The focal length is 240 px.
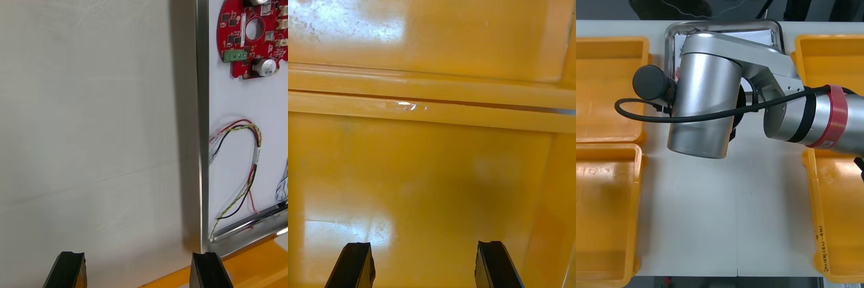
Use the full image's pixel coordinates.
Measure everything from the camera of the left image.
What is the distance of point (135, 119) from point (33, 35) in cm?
10.5

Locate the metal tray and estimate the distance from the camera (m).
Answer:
(202, 102), 0.205 m

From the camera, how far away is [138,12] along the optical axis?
0.186 metres

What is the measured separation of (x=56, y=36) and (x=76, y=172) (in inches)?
4.50

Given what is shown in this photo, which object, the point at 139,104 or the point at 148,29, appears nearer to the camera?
the point at 148,29

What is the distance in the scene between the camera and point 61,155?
0.205m

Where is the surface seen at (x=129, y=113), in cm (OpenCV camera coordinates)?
(-1.3, -2.8, 21.6)

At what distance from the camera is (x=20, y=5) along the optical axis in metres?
0.155

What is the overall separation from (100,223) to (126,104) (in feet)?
0.423

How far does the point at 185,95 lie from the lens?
0.231m

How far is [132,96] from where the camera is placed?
211 mm

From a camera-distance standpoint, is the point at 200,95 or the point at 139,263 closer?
the point at 200,95

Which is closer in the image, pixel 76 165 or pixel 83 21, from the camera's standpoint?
pixel 83 21

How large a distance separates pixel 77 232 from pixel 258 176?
9.46 inches

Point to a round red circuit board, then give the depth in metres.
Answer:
[237,18], 0.212 metres

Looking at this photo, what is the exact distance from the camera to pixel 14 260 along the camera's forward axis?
22.7 centimetres

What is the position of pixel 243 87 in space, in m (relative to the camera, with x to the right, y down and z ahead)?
(0.107, -0.061, 0.255)

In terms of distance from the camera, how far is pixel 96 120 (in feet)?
0.675

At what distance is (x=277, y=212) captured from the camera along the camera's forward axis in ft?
1.149
